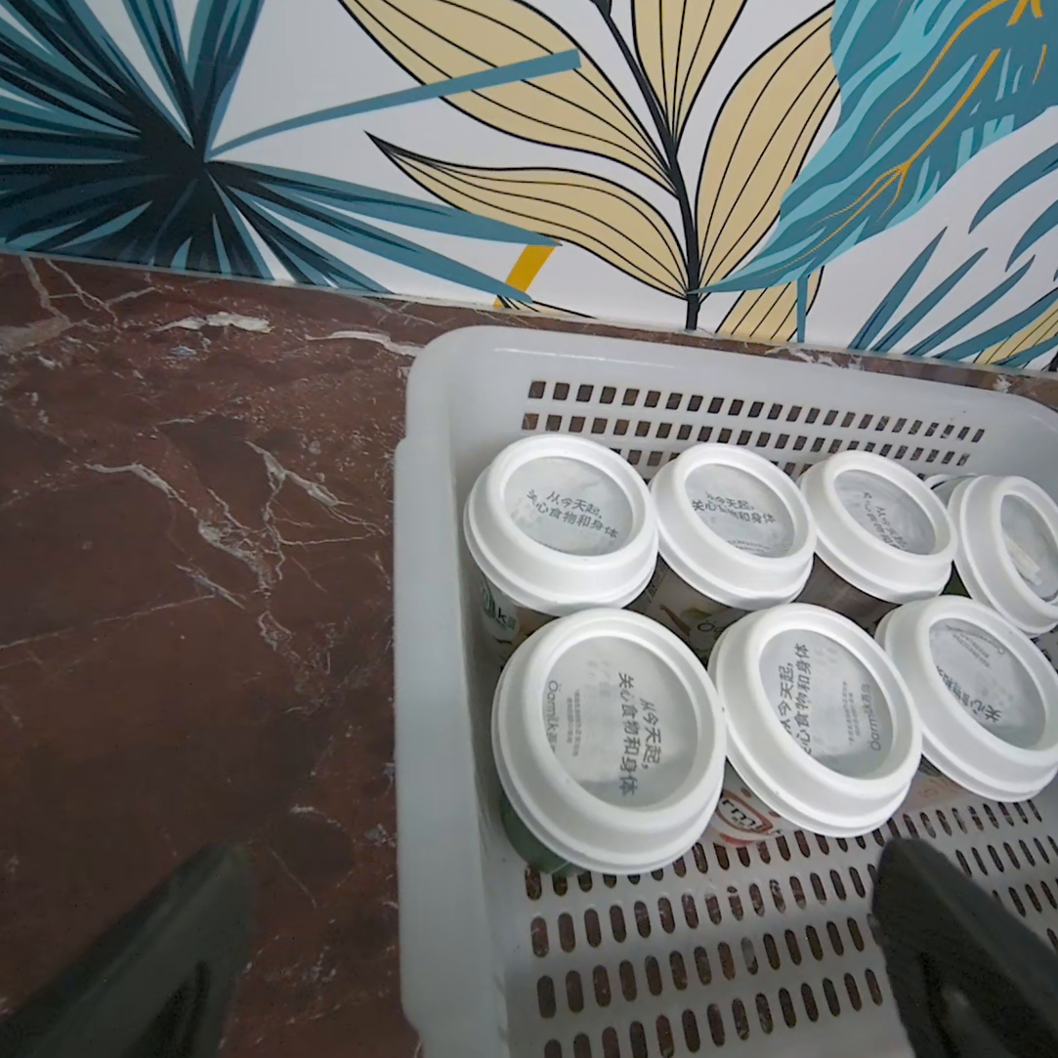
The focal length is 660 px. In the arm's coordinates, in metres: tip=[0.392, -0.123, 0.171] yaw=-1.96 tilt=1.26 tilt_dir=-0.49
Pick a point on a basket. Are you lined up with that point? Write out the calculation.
Basket: at (431, 572)
Where the gripper would land, going straight down: (483, 953)
Gap right in the picture ≈ -0.022 m
Gap up in the picture ≈ 0.083 m
Picture right, in the arm's axes = (cos(yaw), sin(yaw)) = (cos(-1.96), sin(-1.96)) = (-0.379, -0.925)
Picture up, in the arm's axes = (-sin(yaw), cos(yaw)) = (0.925, -0.379)
Move = gap right × picture right + gap up × picture up = -0.022 × (-0.379, -0.925) + 0.083 × (0.925, -0.379) = (0.085, -0.011) m
Goal = tip + move = (0.392, -0.123) + (0.085, -0.011) = (0.477, -0.134) m
Length of the move = √(0.085² + (-0.011)²) = 0.086 m
Lined up (within 0.02 m)? 0.086 ≥ 0.02, so no
